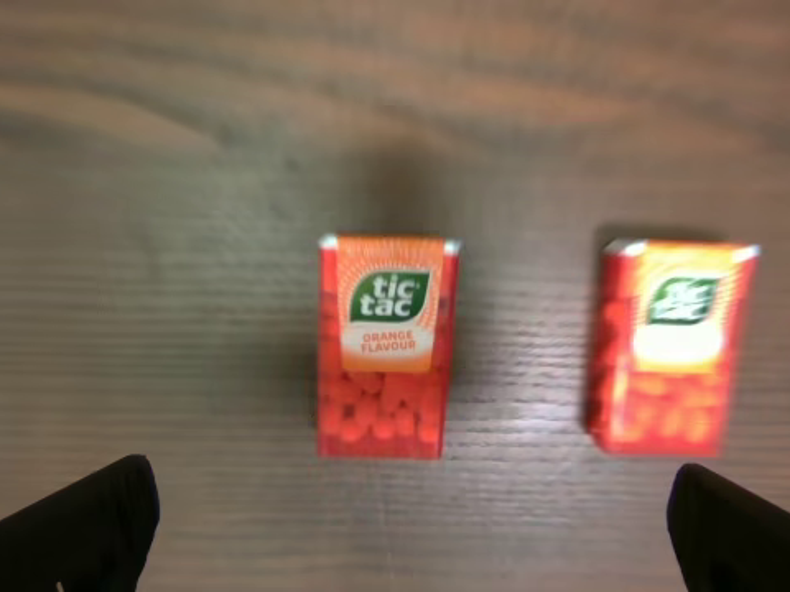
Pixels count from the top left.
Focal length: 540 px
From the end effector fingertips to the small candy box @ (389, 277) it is 6.4 cm.
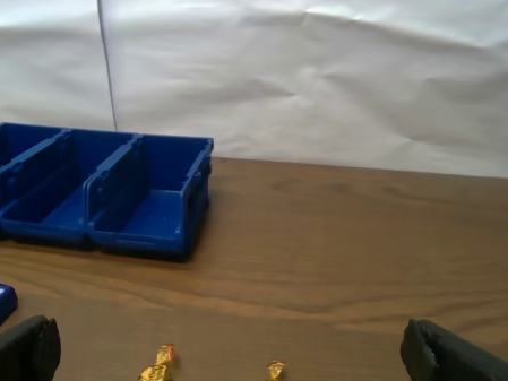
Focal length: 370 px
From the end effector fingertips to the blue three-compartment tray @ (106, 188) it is 32.3 cm.
